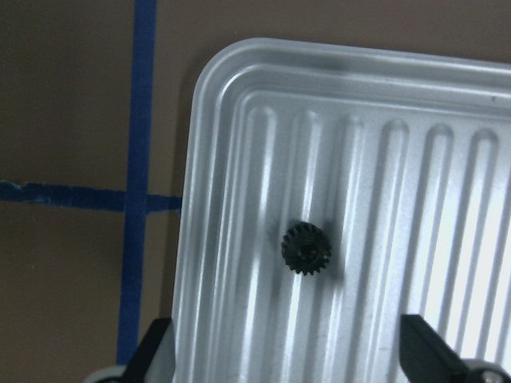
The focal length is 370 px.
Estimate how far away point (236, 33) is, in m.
0.17
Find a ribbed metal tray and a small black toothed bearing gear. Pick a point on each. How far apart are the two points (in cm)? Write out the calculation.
Ribbed metal tray: pixel (377, 147), depth ≈ 16.8 cm
Small black toothed bearing gear: pixel (306, 245), depth ≈ 16.2 cm
Offset in the image plane ≈ 5.5 cm
Depth offset = 16.8 − 16.2 = 0.6 cm
Distance = √(offset in the image plane² + depth offset²) = √(5.5² + 0.6²) = 5.5 cm
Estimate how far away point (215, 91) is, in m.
0.16
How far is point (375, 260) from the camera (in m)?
0.17
